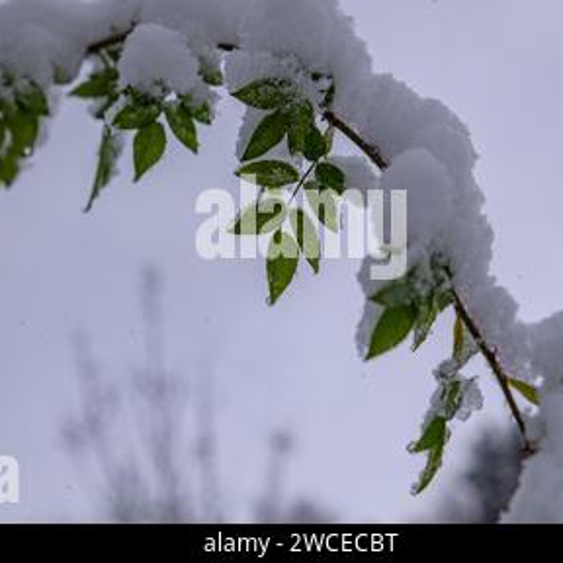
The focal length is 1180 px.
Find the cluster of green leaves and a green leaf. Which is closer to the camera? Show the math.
Cluster of green leaves: at (419, 321), depth: about 50.8 cm
Green leaf: at (104, 165), depth: about 63.7 cm
Depths: 50.8 < 63.7
Closer: cluster of green leaves
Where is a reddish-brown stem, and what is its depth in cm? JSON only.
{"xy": [370, 151], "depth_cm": 57.9}
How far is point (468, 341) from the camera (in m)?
0.55
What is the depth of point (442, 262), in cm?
51.1
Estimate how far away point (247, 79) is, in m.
0.58
